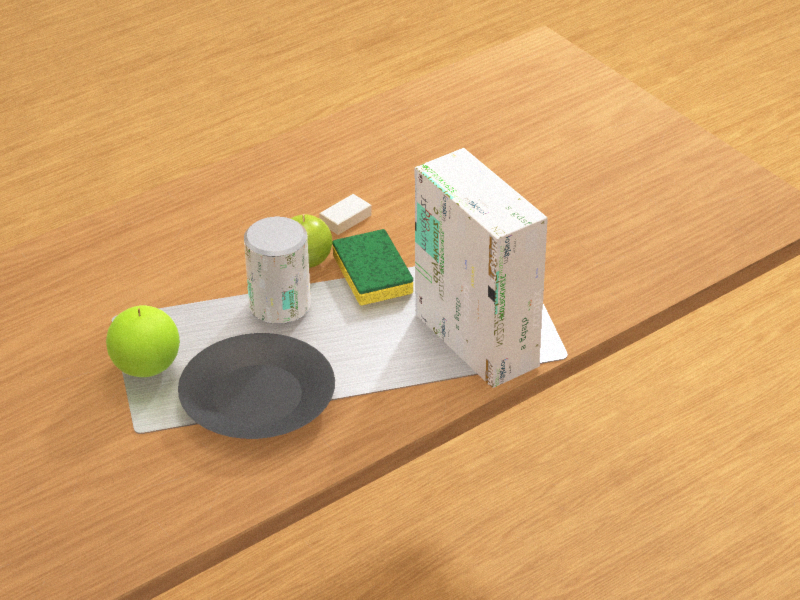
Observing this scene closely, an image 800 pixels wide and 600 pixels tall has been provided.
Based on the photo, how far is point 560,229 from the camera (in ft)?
7.754

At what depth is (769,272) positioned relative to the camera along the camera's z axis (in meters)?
3.387

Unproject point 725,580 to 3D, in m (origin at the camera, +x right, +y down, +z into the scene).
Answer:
(0.491, 0.423, 2.821)

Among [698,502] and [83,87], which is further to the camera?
[83,87]

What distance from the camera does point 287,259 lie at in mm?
2160

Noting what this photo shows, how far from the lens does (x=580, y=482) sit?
9.784 feet

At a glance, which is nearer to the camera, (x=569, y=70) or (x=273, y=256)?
(x=273, y=256)

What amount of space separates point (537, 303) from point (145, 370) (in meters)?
0.449

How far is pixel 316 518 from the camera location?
292.7cm

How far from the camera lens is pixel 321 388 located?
2.114 metres

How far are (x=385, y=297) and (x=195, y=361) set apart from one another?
0.252 meters

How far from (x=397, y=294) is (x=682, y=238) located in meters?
0.376

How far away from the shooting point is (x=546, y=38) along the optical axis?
271.3 cm

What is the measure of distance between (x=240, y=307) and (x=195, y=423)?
8.06 inches

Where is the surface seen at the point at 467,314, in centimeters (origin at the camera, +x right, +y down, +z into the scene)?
(7.6, 1.6, 211.8)

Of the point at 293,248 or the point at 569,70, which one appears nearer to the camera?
the point at 293,248

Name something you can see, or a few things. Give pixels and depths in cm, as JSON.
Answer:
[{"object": "block", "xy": [346, 214], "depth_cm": 236.1}, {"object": "sponge", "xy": [372, 267], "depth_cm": 226.6}]

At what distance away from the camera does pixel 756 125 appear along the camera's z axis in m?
3.747
